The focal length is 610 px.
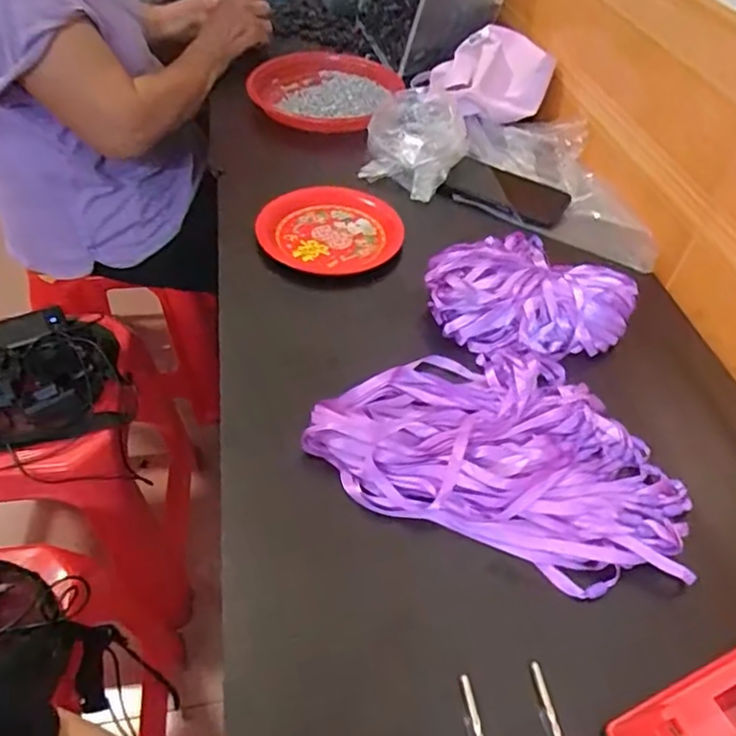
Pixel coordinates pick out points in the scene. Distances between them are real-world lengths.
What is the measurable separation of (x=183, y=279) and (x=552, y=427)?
80.7 centimetres

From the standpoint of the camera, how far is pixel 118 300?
1.73 metres

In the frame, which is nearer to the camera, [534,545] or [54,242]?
[534,545]

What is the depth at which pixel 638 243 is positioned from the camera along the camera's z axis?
73.5 centimetres

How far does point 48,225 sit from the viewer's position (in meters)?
1.01

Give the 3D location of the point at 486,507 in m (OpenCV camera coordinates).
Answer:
(0.092, 0.108, 0.476)

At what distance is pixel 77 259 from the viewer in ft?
3.50

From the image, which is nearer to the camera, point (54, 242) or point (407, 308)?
point (407, 308)

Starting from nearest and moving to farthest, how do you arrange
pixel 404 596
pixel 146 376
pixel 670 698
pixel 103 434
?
pixel 670 698 < pixel 404 596 < pixel 103 434 < pixel 146 376

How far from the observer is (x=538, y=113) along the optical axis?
3.104ft

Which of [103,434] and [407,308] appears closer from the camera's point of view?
[407,308]

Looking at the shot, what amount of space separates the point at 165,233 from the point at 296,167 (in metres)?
0.28

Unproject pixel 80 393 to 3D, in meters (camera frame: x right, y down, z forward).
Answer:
(-0.415, 0.037, 0.886)

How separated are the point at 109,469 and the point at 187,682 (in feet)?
1.59

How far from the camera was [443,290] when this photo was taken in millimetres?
621

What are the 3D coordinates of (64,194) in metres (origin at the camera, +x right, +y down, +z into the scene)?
(-0.490, -0.280, 0.992)

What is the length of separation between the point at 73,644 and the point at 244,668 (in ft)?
1.12

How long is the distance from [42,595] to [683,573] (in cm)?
64.9

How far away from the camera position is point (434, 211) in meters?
0.80

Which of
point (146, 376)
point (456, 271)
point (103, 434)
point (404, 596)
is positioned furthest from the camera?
point (146, 376)

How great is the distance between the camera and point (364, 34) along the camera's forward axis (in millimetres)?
1151

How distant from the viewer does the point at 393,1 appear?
3.728ft

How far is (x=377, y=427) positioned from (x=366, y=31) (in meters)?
0.93
